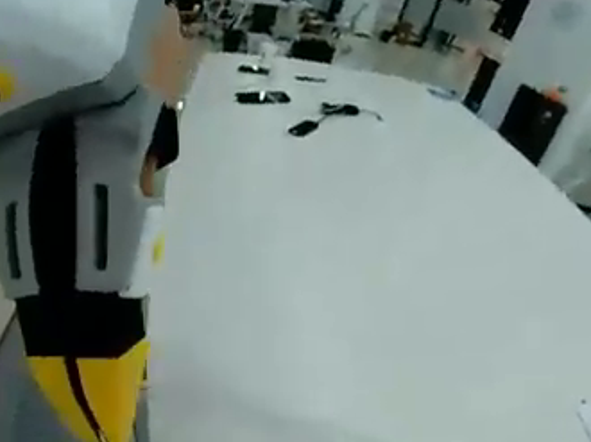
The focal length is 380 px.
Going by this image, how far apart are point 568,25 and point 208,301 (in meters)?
3.114

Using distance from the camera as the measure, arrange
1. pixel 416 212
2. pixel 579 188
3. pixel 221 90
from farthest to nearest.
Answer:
1. pixel 579 188
2. pixel 221 90
3. pixel 416 212

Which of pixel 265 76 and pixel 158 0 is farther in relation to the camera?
pixel 265 76

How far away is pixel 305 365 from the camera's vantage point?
0.427m

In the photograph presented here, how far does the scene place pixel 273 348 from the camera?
442mm

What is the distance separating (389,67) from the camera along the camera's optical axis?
15.017ft

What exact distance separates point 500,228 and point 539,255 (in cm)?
11.0

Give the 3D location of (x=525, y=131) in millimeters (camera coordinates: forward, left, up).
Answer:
(2334, -1611, 715)

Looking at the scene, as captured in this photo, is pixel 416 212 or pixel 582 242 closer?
pixel 416 212

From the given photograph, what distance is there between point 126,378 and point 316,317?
39.0 centimetres

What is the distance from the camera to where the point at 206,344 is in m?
0.433

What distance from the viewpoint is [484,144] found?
1.213 m

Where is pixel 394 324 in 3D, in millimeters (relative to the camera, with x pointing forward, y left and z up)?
(497, -136, -144)

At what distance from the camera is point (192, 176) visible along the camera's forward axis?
72.0 cm

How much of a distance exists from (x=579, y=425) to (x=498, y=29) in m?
3.614

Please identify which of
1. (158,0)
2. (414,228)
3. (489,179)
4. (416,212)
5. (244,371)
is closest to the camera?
(158,0)

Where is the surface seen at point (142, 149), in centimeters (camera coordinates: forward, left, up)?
(11.3, 5.0, 2.3)

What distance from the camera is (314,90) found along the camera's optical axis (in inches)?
49.91

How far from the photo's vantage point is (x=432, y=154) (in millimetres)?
1008

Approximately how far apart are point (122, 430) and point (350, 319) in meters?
0.406

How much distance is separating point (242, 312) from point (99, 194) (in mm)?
391

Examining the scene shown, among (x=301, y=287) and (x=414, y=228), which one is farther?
(x=414, y=228)

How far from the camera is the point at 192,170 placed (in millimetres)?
734
